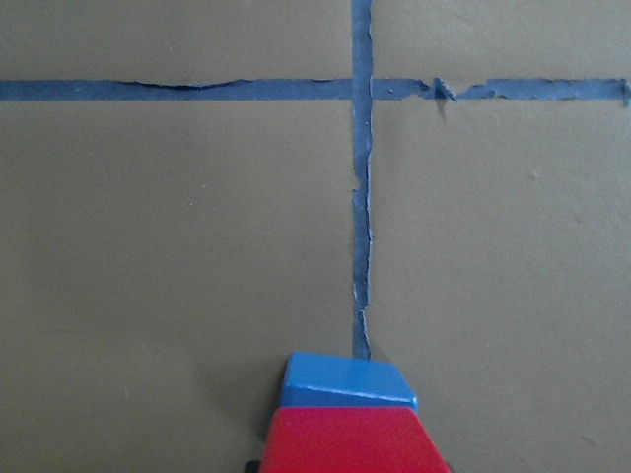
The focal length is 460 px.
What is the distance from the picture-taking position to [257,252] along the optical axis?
21.6 cm

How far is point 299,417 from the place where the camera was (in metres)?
0.150

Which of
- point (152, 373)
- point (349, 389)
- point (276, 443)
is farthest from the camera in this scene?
point (152, 373)

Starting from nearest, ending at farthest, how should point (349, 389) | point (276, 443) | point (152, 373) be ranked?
1. point (276, 443)
2. point (349, 389)
3. point (152, 373)

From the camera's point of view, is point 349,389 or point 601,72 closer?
point 349,389

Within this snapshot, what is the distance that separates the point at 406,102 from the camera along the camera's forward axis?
21.7 cm

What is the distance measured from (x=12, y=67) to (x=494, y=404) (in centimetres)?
27.8

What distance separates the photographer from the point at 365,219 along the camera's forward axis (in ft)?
0.709

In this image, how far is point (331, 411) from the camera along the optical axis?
15.5 cm

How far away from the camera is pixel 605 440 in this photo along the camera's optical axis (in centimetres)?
21.5

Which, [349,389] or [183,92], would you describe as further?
[183,92]

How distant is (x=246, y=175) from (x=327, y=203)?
40mm

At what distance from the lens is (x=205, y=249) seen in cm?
21.6

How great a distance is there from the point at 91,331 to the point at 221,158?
0.102m

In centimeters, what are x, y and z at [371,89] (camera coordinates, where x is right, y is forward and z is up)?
(2.6, 21.7, 7.1)

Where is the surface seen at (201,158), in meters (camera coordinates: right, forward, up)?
(-0.054, 0.216, 0.038)

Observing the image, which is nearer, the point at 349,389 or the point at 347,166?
the point at 349,389

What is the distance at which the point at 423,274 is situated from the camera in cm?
21.6

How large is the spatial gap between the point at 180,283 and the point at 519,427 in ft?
0.567

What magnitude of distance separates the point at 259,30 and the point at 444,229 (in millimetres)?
128

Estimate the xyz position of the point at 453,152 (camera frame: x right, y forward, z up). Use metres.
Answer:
(0.065, 0.216, 0.041)

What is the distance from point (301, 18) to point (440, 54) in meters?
0.068

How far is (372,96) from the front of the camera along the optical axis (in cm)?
21.7
